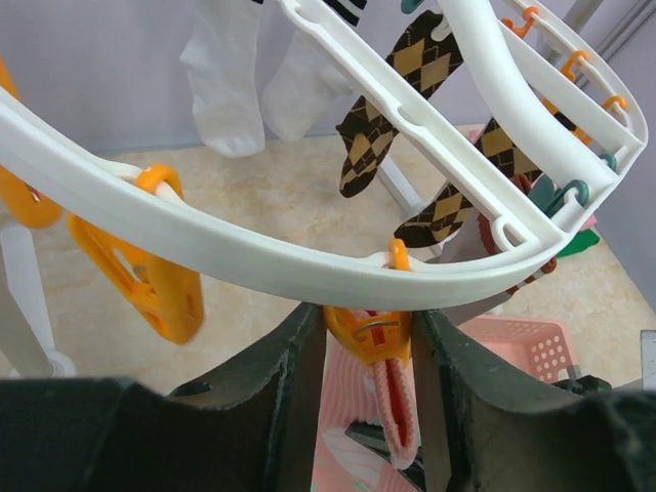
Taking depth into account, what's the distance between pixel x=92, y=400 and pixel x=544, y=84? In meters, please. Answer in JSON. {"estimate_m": 0.289}
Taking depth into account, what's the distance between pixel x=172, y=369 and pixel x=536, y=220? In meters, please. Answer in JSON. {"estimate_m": 0.472}
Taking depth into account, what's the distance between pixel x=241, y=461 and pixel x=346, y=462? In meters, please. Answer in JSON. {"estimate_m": 0.241}
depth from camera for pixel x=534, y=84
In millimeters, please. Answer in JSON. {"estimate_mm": 261}
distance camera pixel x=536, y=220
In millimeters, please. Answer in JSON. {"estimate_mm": 146}
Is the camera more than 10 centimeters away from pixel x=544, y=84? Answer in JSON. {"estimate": true}
